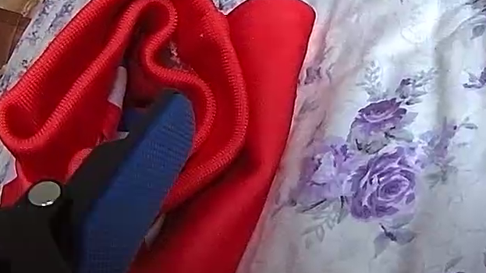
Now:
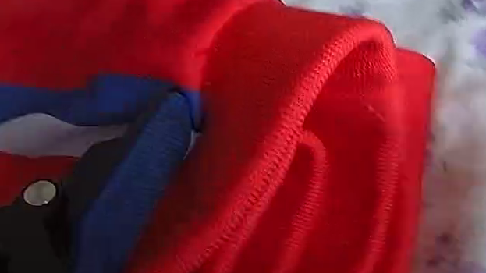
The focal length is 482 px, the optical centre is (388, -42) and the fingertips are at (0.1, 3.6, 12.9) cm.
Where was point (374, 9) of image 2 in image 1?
out of view
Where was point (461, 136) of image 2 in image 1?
[341, 50]
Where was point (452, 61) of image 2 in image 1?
[338, 0]
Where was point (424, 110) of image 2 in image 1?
[305, 38]
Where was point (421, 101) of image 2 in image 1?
[297, 31]
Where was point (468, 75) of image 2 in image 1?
[348, 5]
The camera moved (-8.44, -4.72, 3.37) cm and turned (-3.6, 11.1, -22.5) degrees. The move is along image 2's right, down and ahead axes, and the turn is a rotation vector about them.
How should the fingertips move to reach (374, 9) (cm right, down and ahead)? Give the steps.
Match in image 1: out of view, so can't triangulate
Depth ≈ 19.2 cm
Right of the camera = (x - centre x) · depth / focal length = (374 - 388) · 19.2 / 482 = -0.6 cm
Down from the camera = (y - centre y) · depth / focal length = (9 - (-42)) · 19.2 / 482 = 2.0 cm
Offset = (right, down, depth) - fingertips = (-0.6, 2.0, 19.2) - (0.1, 3.6, 12.9) = (-0.7, -1.6, 6.3) cm
Between the fingers? no
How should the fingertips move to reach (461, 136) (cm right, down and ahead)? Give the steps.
Match in image 1: (341, 50)
Lens distortion: significant, but it mostly cancels in the depth
With the camera's turn undone = (341, 50) rotated by (3.6, -11.1, 22.5) degrees = (219, -21)
Disparity in x = 219 - 461 = -242 px
Pixels from centre = 219 - 388 = -169 px
Depth = (focal length · move right - pixels from centre · move ahead) / disparity = (482 · (-8.44) - (-169) · 3.37) / (-242) = (-4068.08 - (-569.53)) / (-242) = -3498.55 / (-242) = 14.5 cm
Right of the camera ≈ 2.3 cm
Down from the camera ≈ 5.7 cm
Offset = (right, down, depth) - fingertips = (2.3, 5.7, 14.5) - (0.1, 3.6, 12.9) = (2.2, 2.1, 1.6) cm
Between the fingers? no
